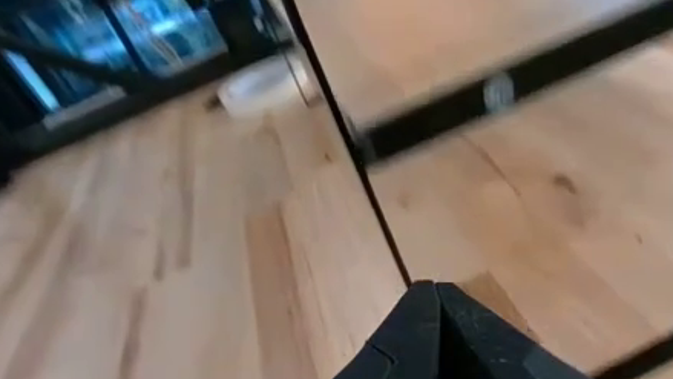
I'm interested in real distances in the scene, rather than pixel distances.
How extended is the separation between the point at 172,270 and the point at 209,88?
0.373 metres

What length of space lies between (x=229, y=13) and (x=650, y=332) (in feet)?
2.025

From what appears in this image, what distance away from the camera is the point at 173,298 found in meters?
0.345

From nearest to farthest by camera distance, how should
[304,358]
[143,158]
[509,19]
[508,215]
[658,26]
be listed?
1. [658,26]
2. [509,19]
3. [304,358]
4. [508,215]
5. [143,158]

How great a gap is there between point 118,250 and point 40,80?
39.9 cm

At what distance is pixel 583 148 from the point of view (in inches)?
12.21

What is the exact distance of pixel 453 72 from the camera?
118mm

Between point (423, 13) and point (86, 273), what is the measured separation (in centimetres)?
36.3

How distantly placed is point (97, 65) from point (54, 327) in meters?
0.411

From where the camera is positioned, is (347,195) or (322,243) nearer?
(322,243)

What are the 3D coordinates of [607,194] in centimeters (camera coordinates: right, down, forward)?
(15.6, 0.2, 27.0)

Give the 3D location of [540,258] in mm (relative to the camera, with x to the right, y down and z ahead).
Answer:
(109, 37, 253)

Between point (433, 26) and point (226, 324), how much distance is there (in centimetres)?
22.4

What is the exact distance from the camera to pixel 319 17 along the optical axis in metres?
0.205

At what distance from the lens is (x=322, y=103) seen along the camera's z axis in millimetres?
518

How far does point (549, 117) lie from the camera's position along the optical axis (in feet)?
1.155

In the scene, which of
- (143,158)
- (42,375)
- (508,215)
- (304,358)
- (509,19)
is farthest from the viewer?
(143,158)

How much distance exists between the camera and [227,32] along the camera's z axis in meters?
0.683

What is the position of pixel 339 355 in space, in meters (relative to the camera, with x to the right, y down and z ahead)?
(0.002, 0.085, 0.253)

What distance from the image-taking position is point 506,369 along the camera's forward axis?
63 millimetres

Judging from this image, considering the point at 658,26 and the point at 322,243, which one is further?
the point at 322,243

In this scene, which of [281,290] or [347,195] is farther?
[347,195]

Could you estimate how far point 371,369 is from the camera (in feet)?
0.211
